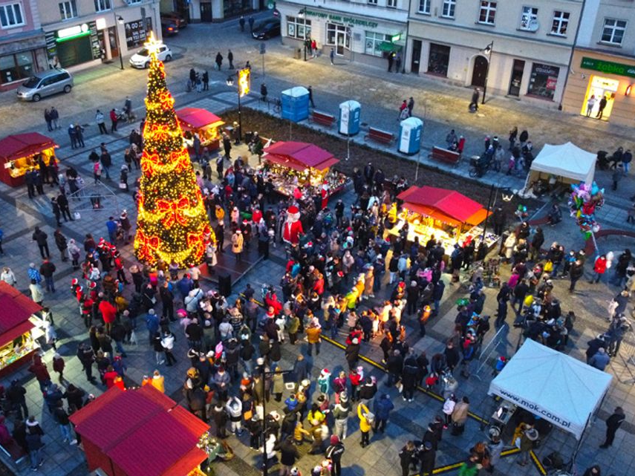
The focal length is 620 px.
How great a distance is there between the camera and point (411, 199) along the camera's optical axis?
87.2 ft

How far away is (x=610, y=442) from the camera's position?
18.2 meters

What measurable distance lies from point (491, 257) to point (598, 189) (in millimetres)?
7962

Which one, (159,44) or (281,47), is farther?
(281,47)

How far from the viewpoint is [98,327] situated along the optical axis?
19627mm

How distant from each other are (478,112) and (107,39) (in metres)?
28.8

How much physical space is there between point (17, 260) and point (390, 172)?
746 inches

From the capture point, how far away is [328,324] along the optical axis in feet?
72.7

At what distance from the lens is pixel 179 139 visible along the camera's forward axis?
22143mm

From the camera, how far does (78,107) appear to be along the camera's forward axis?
132 feet

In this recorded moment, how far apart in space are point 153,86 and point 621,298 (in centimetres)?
1796

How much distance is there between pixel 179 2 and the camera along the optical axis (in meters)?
59.2

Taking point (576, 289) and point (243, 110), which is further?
point (243, 110)

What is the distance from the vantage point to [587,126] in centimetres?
3881

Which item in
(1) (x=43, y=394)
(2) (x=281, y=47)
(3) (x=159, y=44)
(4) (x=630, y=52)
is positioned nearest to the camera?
(1) (x=43, y=394)

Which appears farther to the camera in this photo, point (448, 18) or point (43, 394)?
point (448, 18)

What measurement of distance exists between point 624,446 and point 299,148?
61.1ft

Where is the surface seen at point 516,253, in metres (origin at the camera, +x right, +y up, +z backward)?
(7.98, -0.63, -25.10)

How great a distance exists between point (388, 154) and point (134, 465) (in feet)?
81.4

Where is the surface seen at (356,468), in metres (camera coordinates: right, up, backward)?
(1.10, -6.49, -17.36)

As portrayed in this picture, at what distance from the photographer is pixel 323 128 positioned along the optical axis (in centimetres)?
3824

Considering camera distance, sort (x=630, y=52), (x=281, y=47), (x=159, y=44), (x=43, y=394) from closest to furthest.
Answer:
1. (x=43, y=394)
2. (x=159, y=44)
3. (x=630, y=52)
4. (x=281, y=47)

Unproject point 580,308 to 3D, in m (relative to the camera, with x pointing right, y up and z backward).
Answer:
(10.04, -2.70, -24.00)
